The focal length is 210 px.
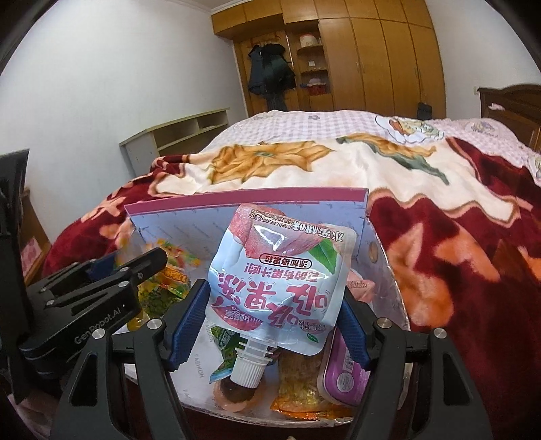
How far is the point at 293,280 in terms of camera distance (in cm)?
9.7

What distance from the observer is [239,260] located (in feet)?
0.343

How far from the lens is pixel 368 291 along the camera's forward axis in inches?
5.19

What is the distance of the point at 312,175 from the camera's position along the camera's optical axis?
396mm

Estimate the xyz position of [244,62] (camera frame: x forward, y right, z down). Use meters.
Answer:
(2.611, -0.432, -2.708)

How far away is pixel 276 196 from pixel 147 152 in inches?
57.01

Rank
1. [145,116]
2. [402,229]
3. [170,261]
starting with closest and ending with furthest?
[170,261], [402,229], [145,116]

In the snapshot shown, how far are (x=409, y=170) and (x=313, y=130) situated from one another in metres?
0.459

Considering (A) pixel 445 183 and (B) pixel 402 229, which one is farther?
(A) pixel 445 183

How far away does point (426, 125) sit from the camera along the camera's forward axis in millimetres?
618

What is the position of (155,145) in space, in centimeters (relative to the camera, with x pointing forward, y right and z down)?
(118.2, -78.7, -56.1)

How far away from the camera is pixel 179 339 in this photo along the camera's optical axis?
68 mm

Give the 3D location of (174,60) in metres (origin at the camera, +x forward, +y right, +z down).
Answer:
(1.505, -1.024, -1.782)

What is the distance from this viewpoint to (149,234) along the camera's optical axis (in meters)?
0.239

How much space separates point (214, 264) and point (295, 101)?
10.961ft

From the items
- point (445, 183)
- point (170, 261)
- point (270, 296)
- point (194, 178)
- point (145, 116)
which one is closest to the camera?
point (270, 296)

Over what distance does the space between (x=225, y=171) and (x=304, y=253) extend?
518 mm

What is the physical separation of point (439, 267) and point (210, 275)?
191 mm

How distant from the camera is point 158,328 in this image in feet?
0.221

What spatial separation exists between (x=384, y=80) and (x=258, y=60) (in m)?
1.851

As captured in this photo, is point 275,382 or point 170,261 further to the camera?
point 170,261

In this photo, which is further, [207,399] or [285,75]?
[285,75]

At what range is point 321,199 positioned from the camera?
17.0 centimetres
